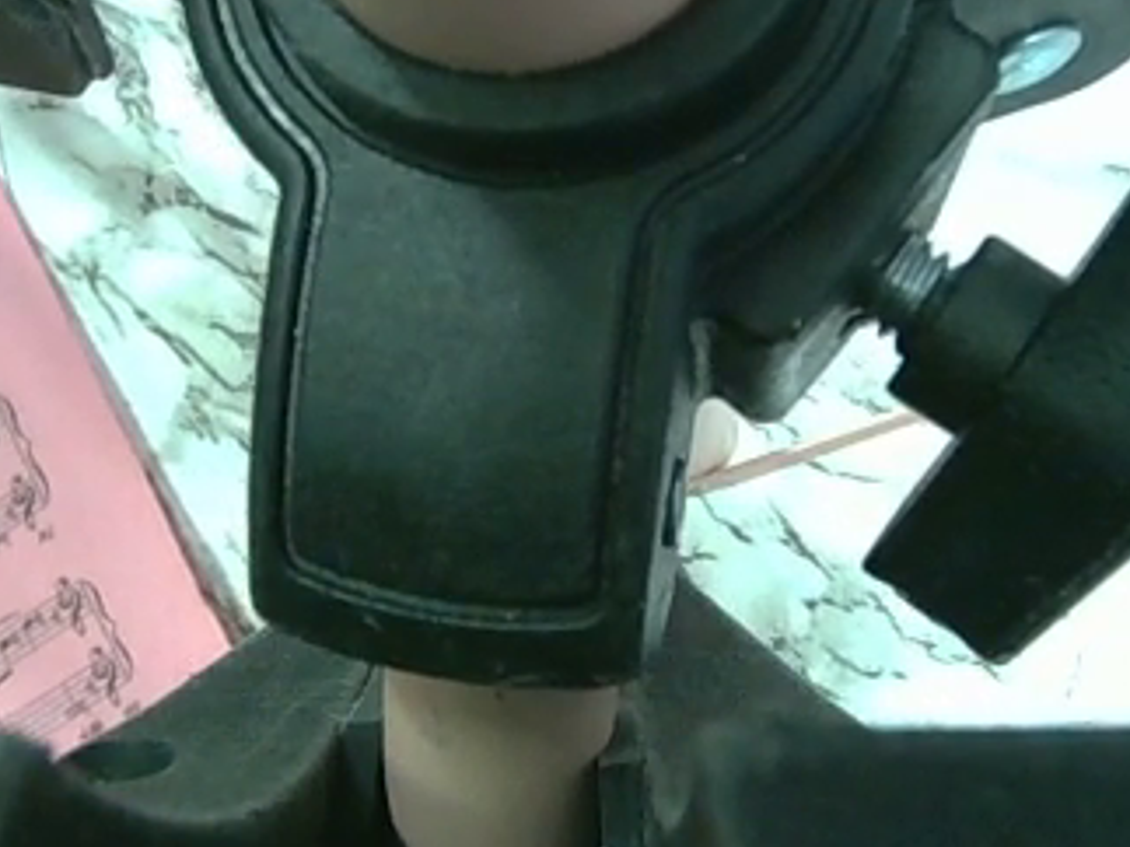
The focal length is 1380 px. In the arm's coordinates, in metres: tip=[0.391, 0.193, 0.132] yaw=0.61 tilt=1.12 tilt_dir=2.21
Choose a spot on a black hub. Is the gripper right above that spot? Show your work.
Black hub: pixel (509, 281)
Where the gripper would land: (534, 504)
Gap right in the image ≈ 0.010 m
Gap up in the image ≈ -0.001 m
Image right, in the arm's axes = (cos(yaw), sin(yaw)) = (cos(0.61), sin(0.61)) = (0.820, 0.573)
Image up, in the arm's axes = (-sin(yaw), cos(yaw)) = (-0.573, 0.820)
Move = gap right * image right + gap up * image up = 0.010 * (0.820, 0.573) + (-0.001) * (-0.573, 0.820) = (0.009, 0.005) m
Target = tip + move = (0.391, 0.193) + (0.009, 0.005) = (0.400, 0.198) m
Distance to move = sqrt(0.009^2 + 0.005^2) = 0.010 m
Lined up (within 0.02 m)? 0.010 < 0.02, so yes
